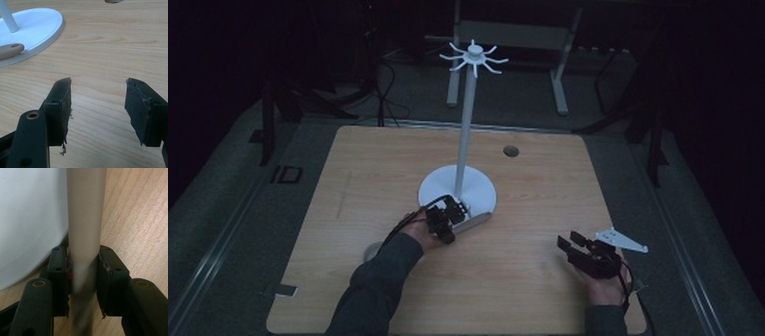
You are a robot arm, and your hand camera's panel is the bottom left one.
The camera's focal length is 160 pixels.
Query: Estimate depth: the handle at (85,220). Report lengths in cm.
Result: around 7.5 centimeters
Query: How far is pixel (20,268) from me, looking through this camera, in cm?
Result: around 10.1 centimeters
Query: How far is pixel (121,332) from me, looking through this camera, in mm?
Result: around 118 millimeters
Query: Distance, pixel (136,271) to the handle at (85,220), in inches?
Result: around 2.3 inches
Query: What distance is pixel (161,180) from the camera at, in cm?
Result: around 11.1 centimeters
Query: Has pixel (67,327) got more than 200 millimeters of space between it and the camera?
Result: no
